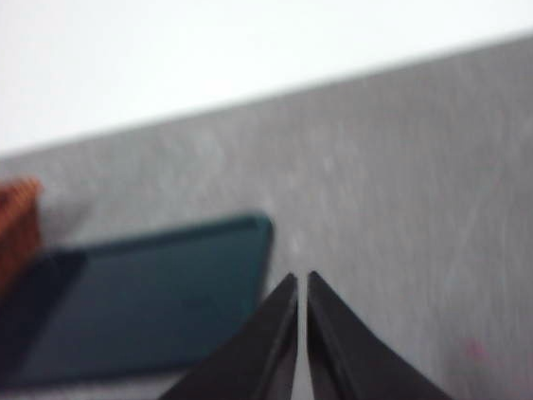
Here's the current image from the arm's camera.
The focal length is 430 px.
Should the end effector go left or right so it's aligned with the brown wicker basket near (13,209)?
left
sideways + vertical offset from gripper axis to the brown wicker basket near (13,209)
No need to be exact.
29 cm left / 11 cm down
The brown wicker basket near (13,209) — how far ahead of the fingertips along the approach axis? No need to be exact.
approx. 30 cm
